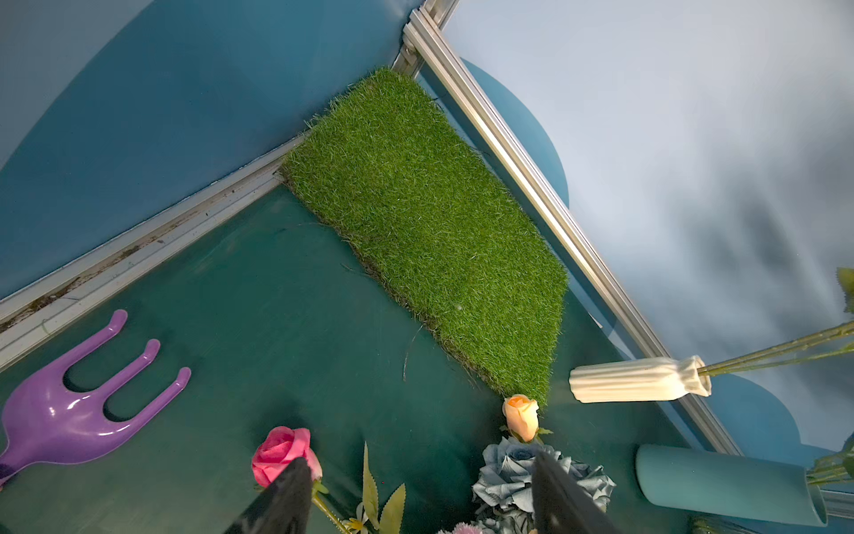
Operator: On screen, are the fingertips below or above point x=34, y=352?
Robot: Below.
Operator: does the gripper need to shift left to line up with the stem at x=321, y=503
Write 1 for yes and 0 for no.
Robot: 1
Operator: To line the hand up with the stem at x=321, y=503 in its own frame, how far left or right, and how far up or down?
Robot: 8.7 cm to the left and 18.6 cm down.
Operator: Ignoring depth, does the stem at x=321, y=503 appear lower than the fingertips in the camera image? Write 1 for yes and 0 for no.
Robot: 1.
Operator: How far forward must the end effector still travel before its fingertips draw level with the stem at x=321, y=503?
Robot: 9.2 cm.
